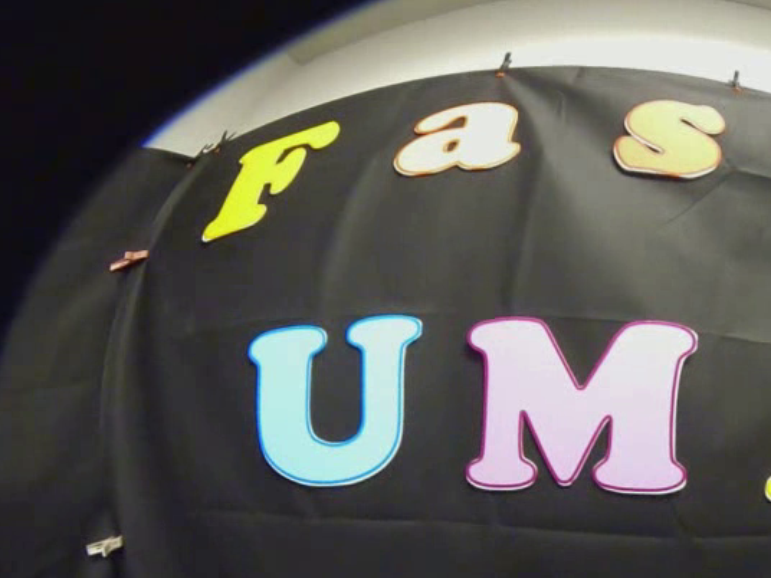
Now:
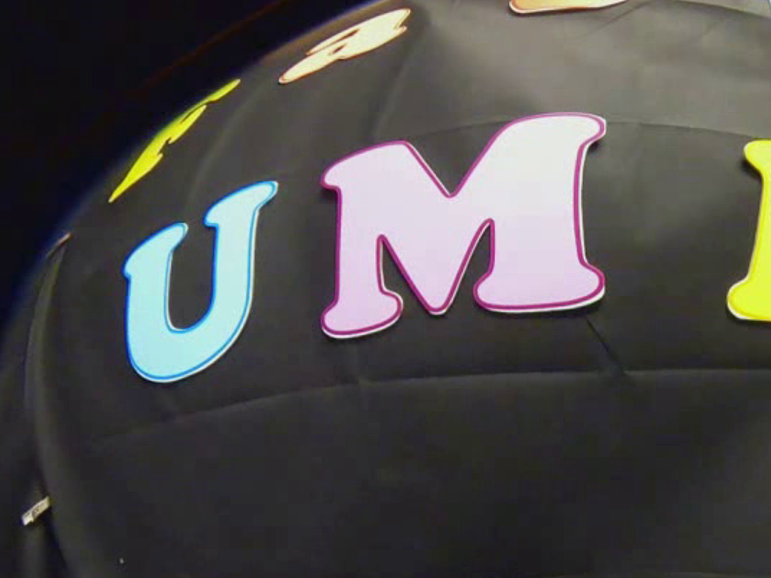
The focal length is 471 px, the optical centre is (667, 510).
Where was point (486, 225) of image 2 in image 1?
[606, 419]
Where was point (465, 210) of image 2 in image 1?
[590, 403]
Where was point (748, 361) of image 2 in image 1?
out of view
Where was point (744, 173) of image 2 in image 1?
out of view
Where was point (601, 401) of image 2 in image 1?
[674, 556]
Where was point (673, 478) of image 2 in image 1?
out of view
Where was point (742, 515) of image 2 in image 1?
out of view
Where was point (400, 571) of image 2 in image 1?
out of view
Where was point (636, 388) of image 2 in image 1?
[698, 548]
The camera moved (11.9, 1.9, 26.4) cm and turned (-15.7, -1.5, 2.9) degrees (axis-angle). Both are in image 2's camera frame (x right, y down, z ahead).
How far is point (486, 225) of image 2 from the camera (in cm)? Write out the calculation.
Same point in image 1: (606, 419)
Lens distortion: too large to triangulate
Estimated depth ≈ 43.0 cm
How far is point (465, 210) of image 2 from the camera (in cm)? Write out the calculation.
Same point in image 1: (590, 403)
Lens distortion: too large to triangulate
Estimated depth ≈ 41.1 cm
